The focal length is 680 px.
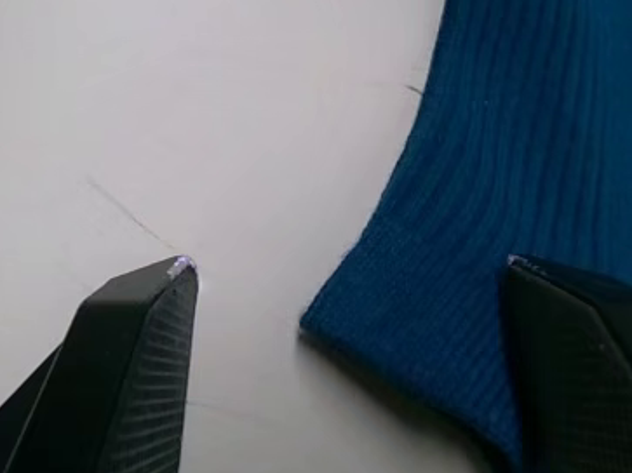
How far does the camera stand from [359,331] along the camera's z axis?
9.8 centimetres

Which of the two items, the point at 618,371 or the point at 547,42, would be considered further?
the point at 547,42

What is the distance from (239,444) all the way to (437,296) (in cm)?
3.6

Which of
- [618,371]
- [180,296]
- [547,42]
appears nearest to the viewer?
[618,371]

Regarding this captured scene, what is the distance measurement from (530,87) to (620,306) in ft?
0.17

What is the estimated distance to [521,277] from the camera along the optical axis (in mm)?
96

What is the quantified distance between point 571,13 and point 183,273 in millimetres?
82

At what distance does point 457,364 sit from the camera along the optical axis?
99 millimetres

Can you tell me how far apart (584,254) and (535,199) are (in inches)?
0.46

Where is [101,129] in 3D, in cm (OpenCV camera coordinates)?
(-3.4, -1.7, 10.6)

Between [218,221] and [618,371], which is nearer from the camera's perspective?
[618,371]

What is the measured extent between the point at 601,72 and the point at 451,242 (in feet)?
0.14

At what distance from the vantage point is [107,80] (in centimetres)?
10.9

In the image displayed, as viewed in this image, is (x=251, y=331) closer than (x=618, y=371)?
No

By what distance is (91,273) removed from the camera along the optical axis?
0.10m

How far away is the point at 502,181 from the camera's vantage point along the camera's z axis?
111 mm

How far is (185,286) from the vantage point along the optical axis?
0.10 metres

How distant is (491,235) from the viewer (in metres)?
0.11

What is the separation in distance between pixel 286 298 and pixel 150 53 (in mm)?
48

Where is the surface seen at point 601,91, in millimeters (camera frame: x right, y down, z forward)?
(50, -25, 118)

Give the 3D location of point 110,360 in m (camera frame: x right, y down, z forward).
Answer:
(-0.022, 0.013, 0.071)

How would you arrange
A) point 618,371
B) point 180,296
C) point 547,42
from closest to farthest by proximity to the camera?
point 618,371 < point 180,296 < point 547,42

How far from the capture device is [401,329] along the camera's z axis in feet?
0.32
